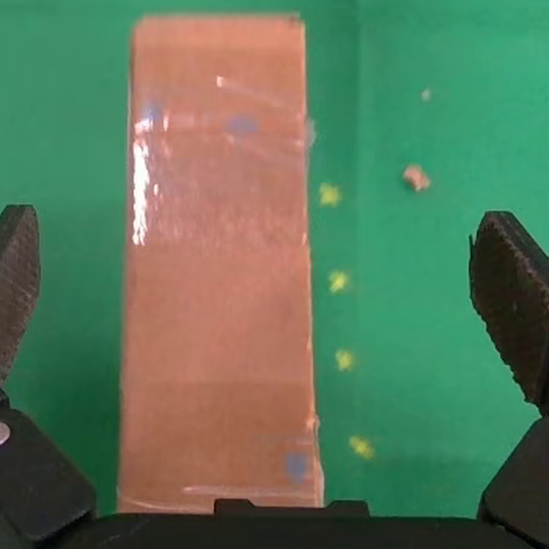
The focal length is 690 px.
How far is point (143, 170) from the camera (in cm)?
20.3
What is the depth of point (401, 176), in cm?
45.9
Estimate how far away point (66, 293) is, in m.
0.449
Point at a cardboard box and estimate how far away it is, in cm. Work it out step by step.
Position in the image: (219, 422)
Opposite edges: (126, 264), (309, 264)
Size in pixels = 309 - 126 = 183 px
Real size ≈ 5.2 cm
Depth = focal length * real size / size in pixels = 690 * 5.2 / 183 = 19.6 cm
